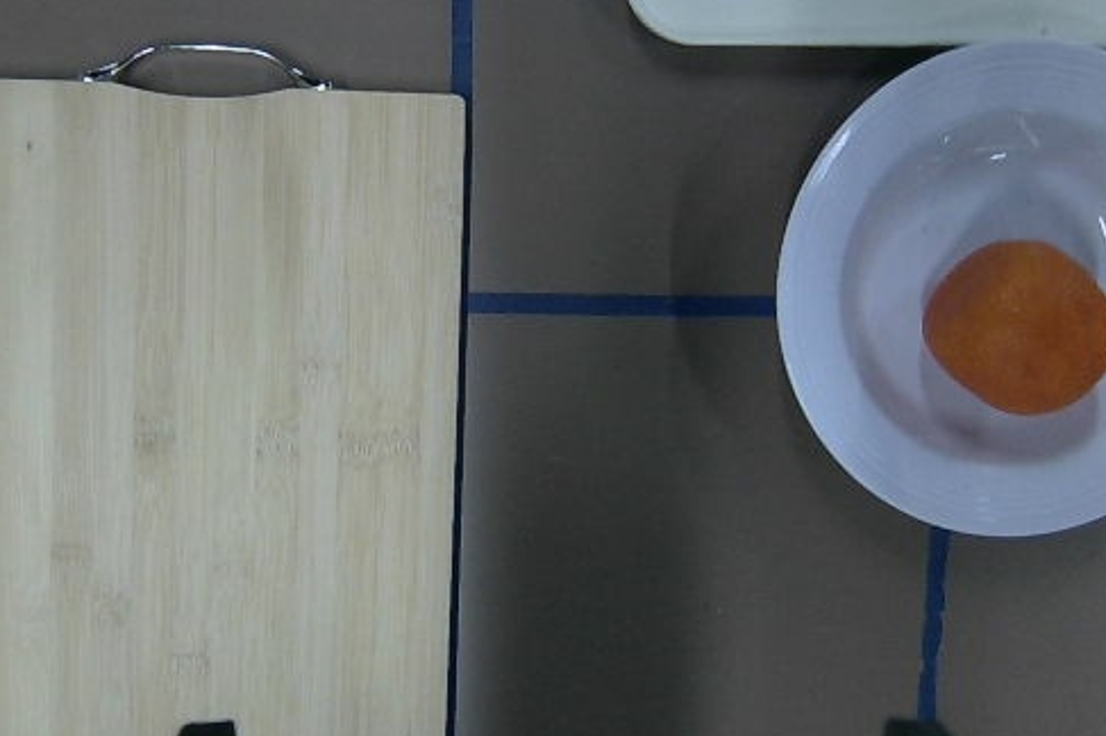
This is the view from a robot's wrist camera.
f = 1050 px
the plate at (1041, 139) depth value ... 19in
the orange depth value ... 17in
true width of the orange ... 3in
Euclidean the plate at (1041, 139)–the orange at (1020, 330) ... 4in
